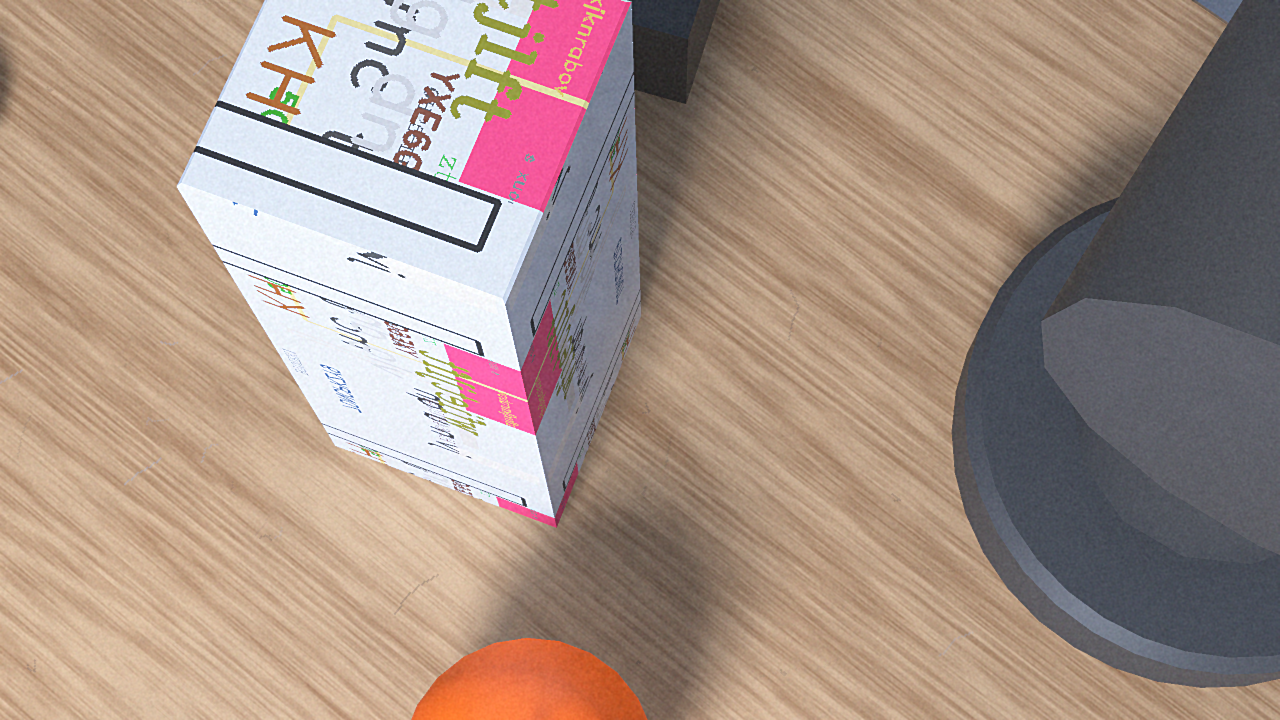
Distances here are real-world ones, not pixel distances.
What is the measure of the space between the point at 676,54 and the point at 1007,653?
19.9cm

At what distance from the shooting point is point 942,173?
2.084 feet

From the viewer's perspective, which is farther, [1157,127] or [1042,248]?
[1157,127]

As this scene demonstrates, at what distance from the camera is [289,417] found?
615 mm

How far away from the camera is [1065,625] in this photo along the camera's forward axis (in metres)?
0.576

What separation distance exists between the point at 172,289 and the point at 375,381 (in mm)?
142

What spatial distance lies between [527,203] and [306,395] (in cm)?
16.9

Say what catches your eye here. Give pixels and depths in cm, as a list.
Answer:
- box (437, 226): 40.7 cm

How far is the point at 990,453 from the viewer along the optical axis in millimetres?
574

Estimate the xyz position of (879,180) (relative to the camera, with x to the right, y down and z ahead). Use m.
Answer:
(0.073, -0.055, 0.635)

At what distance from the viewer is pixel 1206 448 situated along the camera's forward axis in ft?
1.430

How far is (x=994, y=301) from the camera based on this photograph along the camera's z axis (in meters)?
0.590

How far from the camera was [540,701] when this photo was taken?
0.530m

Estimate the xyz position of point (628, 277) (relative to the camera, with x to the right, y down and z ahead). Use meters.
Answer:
(-0.003, -0.023, 0.564)

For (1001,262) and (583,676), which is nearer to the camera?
(583,676)

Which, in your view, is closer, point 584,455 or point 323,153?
point 323,153

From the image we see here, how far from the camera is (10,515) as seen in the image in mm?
607

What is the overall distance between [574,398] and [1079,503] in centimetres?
14.3
